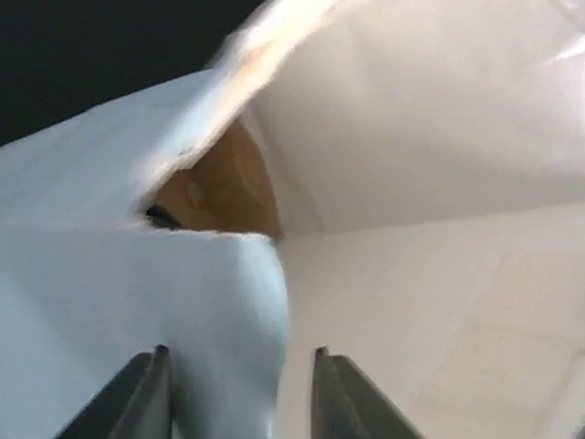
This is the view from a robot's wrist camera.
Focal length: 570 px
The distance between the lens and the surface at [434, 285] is 28.1 cm.
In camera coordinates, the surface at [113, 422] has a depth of 6.7 cm.
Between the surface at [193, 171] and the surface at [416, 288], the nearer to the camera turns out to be the surface at [416, 288].
